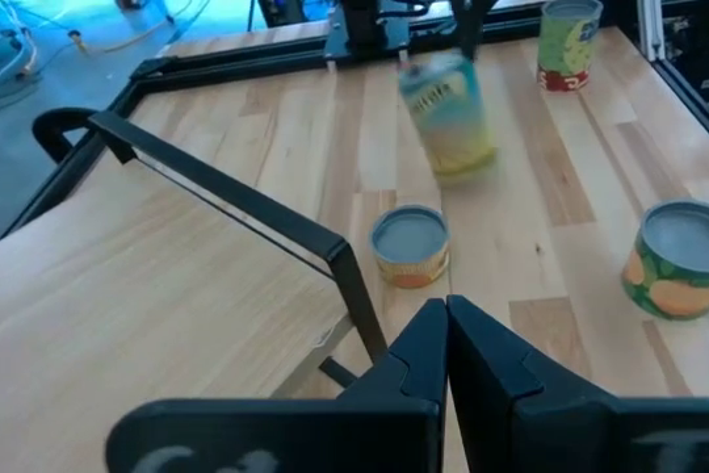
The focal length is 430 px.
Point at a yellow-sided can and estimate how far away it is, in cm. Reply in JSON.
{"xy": [439, 84], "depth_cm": 34.6}
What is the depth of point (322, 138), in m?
0.51
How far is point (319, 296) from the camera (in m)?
0.17
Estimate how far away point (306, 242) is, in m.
0.15
